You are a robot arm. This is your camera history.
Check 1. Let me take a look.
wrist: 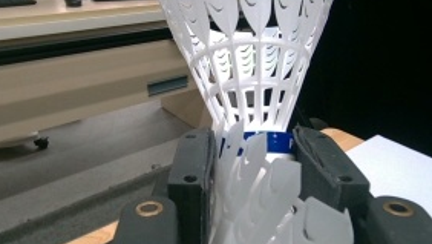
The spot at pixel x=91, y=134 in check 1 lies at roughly 1.88 m from the camera.
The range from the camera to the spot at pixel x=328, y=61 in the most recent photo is 1.50 m.
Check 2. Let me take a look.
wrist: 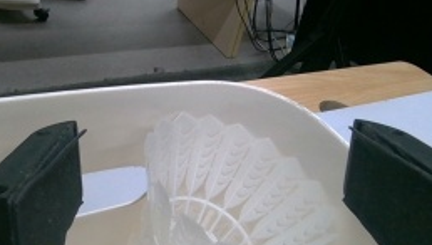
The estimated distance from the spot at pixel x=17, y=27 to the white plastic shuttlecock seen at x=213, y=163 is 1.70 m.
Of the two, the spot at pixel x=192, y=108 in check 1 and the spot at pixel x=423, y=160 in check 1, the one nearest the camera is the spot at pixel x=423, y=160 in check 1.
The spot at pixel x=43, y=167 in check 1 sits 1.57 m from the camera.
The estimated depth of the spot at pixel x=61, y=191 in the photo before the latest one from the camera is 1.43 m.
